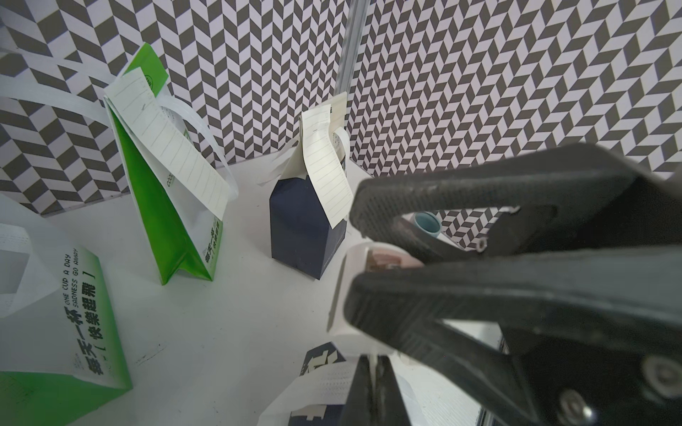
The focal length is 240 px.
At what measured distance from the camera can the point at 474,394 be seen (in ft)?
0.231

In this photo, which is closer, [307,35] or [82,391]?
[82,391]

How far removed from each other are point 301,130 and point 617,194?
275 millimetres

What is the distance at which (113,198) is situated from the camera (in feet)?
1.402

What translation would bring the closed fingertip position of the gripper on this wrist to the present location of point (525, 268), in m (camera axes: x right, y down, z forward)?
(0.033, -0.043, -0.046)

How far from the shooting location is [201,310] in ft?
1.182

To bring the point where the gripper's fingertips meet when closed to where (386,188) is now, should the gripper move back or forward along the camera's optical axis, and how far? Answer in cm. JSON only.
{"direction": "back", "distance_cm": 2.6}

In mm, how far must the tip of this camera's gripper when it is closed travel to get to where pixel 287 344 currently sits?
317

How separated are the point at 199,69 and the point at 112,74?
0.122 metres

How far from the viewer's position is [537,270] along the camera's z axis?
0.048 meters

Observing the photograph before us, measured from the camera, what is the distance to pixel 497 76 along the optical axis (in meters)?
0.487

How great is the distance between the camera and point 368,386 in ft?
0.246

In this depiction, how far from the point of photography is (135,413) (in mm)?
273

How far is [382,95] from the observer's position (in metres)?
0.655

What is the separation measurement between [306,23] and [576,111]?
566 mm

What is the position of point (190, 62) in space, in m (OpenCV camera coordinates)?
(-0.298, -0.270, 0.413)

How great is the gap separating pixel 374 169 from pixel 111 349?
68.2cm

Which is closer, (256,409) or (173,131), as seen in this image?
(173,131)

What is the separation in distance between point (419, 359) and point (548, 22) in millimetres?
590

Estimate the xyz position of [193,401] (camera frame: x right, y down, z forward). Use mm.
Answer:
(-209, 201, 294)

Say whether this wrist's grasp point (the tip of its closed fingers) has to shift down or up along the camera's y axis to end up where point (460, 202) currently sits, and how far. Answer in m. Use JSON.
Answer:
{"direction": "up", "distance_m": 0.058}

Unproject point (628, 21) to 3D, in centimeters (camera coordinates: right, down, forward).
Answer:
(40.4, -29.8, 36.2)

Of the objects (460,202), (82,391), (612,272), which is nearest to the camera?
(612,272)

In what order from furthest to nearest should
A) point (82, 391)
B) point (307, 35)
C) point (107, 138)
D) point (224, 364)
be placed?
point (307, 35), point (107, 138), point (224, 364), point (82, 391)

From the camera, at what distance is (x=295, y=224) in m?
0.367

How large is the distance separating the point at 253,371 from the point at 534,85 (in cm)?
67.0

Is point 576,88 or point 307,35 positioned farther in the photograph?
point 307,35
